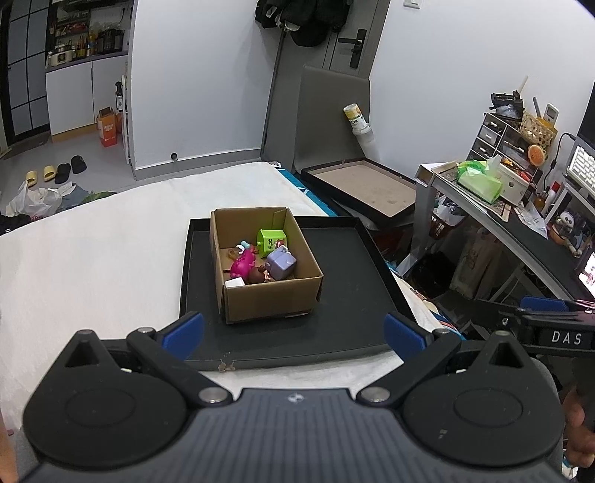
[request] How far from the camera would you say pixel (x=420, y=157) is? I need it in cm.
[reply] roughly 101.4cm
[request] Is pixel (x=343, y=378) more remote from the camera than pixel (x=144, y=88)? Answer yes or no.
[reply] no
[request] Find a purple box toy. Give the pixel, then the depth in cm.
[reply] (x=281, y=263), 51.0cm
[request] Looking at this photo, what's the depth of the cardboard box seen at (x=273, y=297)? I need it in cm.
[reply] roughly 41.9cm
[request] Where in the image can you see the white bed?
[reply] (x=93, y=260)
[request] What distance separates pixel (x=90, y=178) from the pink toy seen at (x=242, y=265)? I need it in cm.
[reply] roughly 168.0cm
